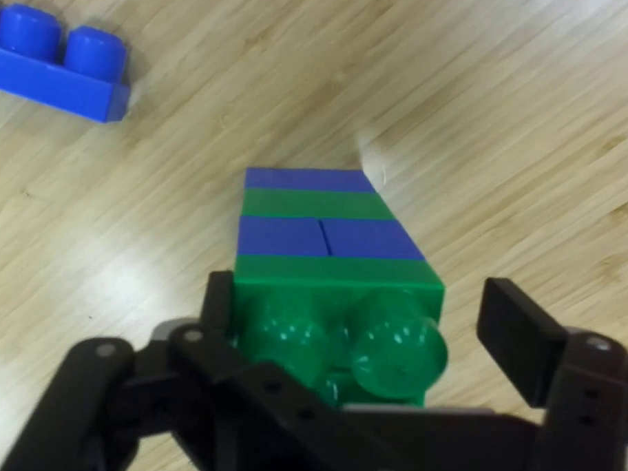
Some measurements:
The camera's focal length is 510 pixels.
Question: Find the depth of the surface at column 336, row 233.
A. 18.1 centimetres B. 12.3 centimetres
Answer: A

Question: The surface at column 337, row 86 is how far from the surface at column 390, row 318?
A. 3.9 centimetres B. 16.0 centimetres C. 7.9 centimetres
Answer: B

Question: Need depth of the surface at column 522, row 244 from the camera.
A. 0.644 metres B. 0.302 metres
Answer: B

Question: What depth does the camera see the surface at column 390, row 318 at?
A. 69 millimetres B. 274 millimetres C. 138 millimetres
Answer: C

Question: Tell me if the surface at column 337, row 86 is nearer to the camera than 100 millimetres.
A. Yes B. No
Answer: B

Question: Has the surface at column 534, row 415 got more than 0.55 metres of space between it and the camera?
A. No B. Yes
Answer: A

